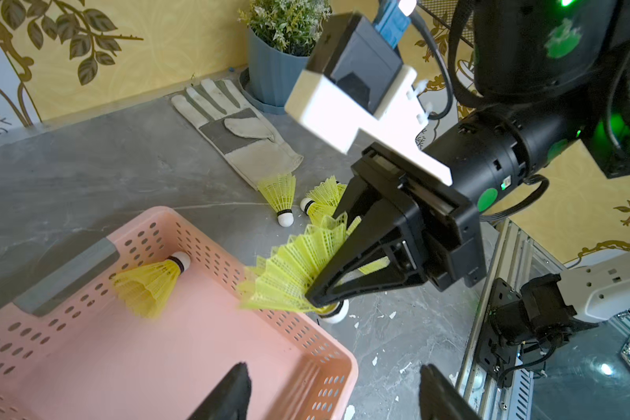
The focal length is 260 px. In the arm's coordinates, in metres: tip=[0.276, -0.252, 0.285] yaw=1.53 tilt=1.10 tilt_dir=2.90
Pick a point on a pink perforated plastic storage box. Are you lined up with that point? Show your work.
Pink perforated plastic storage box: pixel (77, 386)
Where the gripper would land if lowered vertically: (247, 407)
Offset right in the image: about -0.172 m
Offset up in the image: about 0.016 m
Image right, in the arm's axes = (cos(yaw), sin(yaw)) = (cos(1.53), sin(1.53)) = (0.041, 0.999)
Image up, in the arm's axes = (-sin(yaw), cos(yaw)) = (-0.999, 0.041)
Move = offset right * image right + offset up * image up = -0.172 * (0.041, 0.999) + 0.016 * (-0.999, 0.041) = (-0.023, -0.171) m
Target = tip + move = (0.276, -0.252) + (-0.023, -0.171) = (0.253, -0.423) m
Length of the move = sqrt((-0.023)^2 + (-0.171)^2) = 0.173 m
Lined up (within 0.02 m)? 0.173 >= 0.02, so no
